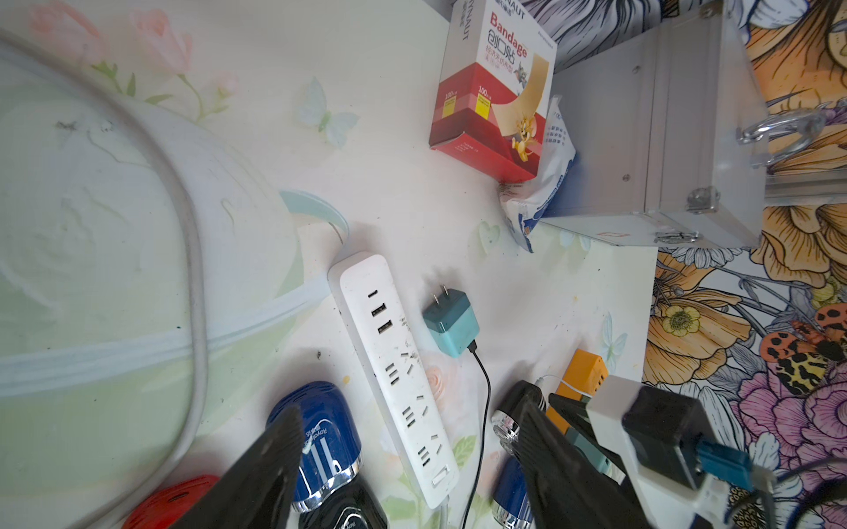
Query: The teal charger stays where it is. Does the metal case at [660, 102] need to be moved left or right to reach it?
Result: Left.
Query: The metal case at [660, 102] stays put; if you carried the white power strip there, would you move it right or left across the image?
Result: Right.
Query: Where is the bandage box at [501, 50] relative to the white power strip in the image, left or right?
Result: Right.
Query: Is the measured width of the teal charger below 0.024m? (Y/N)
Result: N.
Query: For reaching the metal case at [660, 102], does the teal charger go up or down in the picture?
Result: Up.
